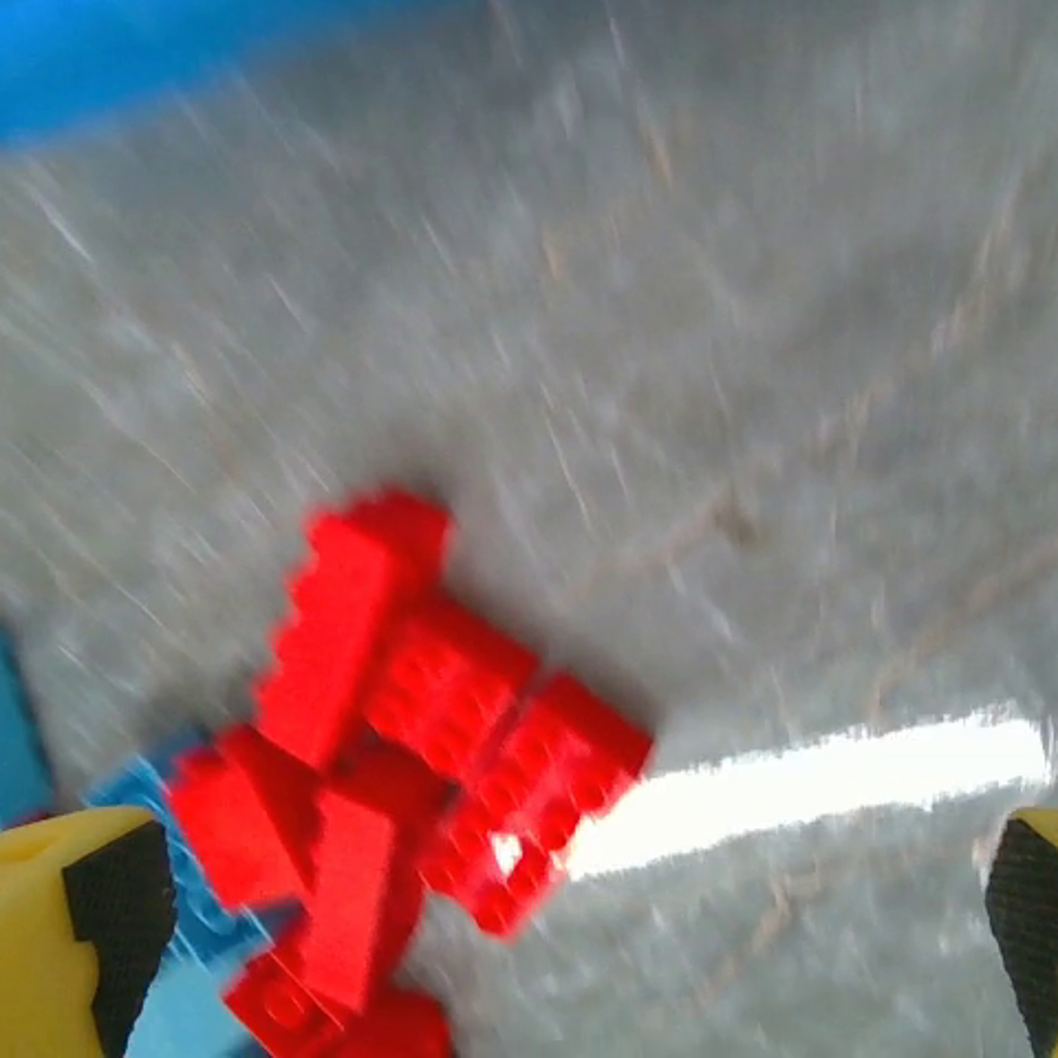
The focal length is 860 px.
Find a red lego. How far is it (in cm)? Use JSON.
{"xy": [378, 552], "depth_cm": 18.9}
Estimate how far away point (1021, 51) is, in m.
0.156
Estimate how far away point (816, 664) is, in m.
0.195
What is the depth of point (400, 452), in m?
0.217
